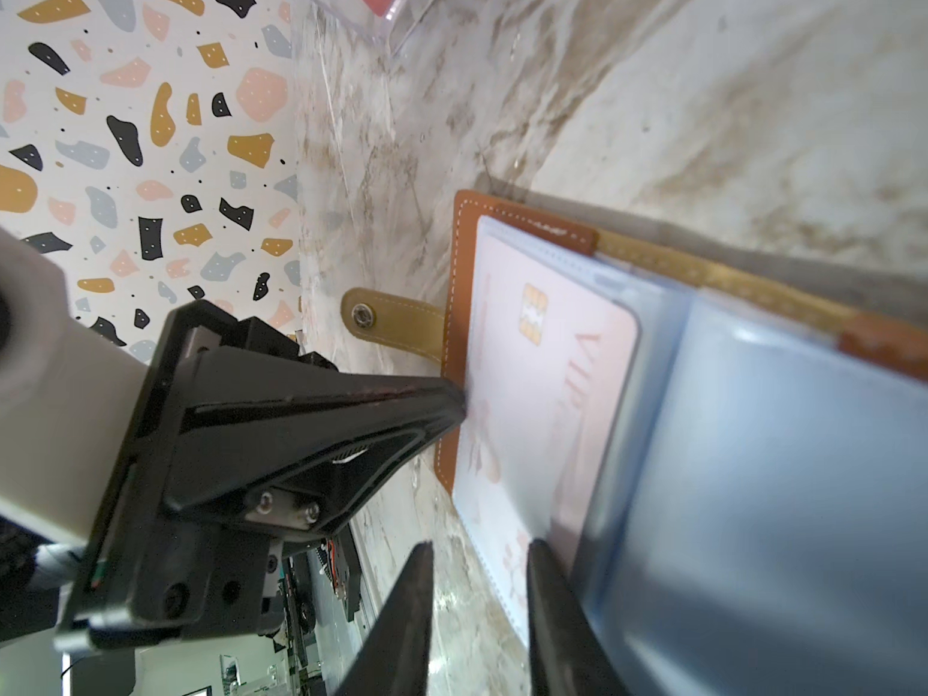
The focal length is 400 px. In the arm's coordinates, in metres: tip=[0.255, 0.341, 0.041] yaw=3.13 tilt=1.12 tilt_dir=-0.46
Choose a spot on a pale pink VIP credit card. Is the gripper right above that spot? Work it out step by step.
Pale pink VIP credit card: pixel (551, 334)
Going straight down, the gripper lands at: (555, 534)
Offset right in the picture ≈ 0.011 m
Offset up in the picture ≈ 0.050 m
Picture right, in the arm's axes = (cos(yaw), sin(yaw)) = (cos(3.13), sin(3.13)) = (-1.000, 0.012)
Picture up, in the arm's axes = (-sin(yaw), cos(yaw)) = (-0.012, -1.000)
Move = offset right · picture right + offset up · picture up = 0.011 · (-1.000, 0.012) + 0.050 · (-0.012, -1.000) = (-0.012, -0.050) m
Target = tip + move = (0.255, 0.341) + (-0.012, -0.050) = (0.243, 0.291) m
Distance to move = √((-0.012)² + (-0.050)²) = 0.051 m
Lined up (within 0.02 m)? 0.051 ≥ 0.02, so no
